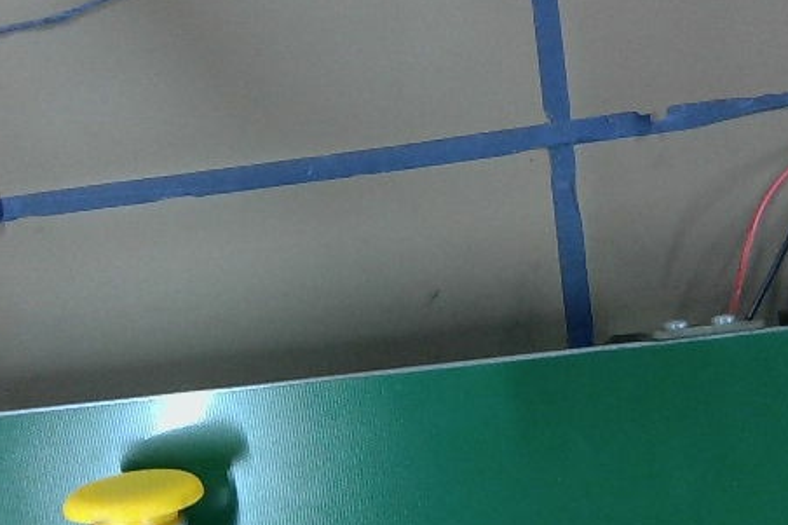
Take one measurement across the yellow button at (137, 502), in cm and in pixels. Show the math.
Physical span ~ 4.2 cm
Edge pixels: (63, 513), (203, 493)
Apparent span = sqrt((203 - 63)**2 + (513 - 493)**2) = 141 px
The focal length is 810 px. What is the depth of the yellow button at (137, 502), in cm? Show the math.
Depth = focal length * physical span / apparent span = 810 * 4.2 / 141 = 24.1 cm
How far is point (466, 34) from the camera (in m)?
0.323
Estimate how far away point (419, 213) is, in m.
0.324
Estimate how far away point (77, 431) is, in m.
0.262
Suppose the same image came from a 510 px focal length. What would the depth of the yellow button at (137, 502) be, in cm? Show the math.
Depth = focal length * physical span / apparent span = 510 * 4.2 / 141 = 15.2 cm
